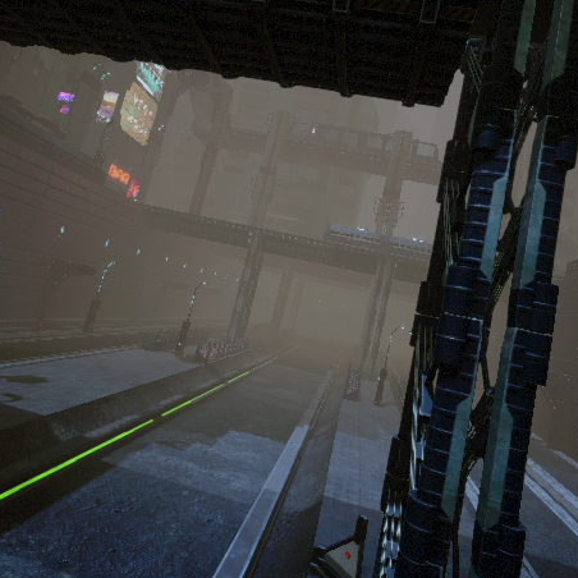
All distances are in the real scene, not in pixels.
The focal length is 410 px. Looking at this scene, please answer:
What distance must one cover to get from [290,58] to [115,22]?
342cm

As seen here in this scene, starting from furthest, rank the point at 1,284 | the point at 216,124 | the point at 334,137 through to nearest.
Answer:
the point at 334,137, the point at 216,124, the point at 1,284

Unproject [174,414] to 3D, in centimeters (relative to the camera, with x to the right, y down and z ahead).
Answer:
(-557, 610, 2168)

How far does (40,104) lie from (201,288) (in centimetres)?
3083

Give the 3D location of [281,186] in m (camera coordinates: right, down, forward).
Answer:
(-0.96, -17.53, 67.30)

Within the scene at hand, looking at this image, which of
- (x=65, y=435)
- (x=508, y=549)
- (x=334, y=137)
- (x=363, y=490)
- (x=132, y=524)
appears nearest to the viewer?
(x=508, y=549)

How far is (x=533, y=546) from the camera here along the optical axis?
43.2ft

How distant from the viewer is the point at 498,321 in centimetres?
4299

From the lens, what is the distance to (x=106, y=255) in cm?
4075

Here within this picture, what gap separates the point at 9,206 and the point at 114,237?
12.2 meters

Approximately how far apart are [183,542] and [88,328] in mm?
24613

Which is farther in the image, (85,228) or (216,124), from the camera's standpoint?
(216,124)

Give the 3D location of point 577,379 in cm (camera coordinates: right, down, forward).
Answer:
(1886, 576, 2609)

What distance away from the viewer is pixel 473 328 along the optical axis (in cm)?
528

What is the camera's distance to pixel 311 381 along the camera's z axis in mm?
39044

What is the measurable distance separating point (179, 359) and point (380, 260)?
912 inches

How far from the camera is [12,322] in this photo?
30.6 m

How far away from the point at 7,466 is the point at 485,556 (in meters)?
12.6

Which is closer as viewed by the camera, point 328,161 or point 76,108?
point 76,108

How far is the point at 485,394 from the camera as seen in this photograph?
648 centimetres

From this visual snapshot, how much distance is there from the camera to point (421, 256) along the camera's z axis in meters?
38.3

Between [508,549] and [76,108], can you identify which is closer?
[508,549]

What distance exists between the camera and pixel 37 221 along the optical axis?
3179 cm
